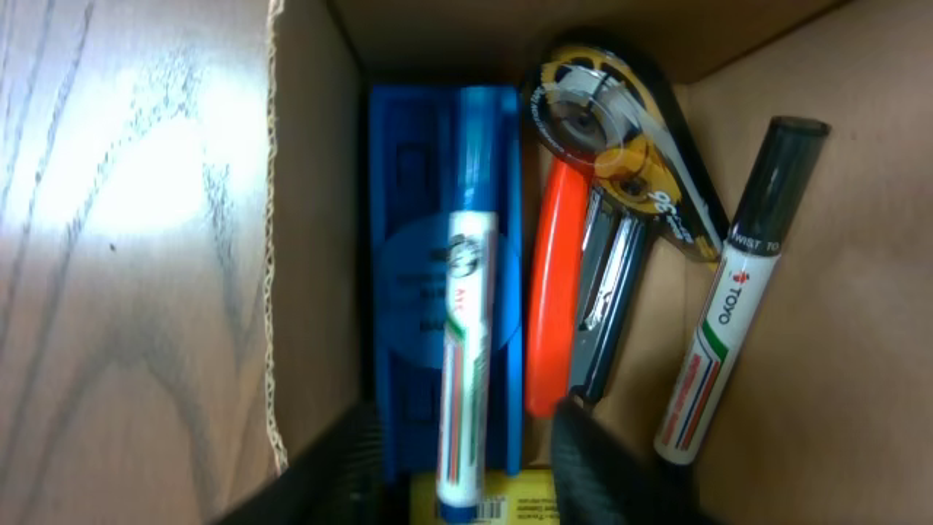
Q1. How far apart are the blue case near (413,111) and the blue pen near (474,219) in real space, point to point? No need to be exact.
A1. 2 inches

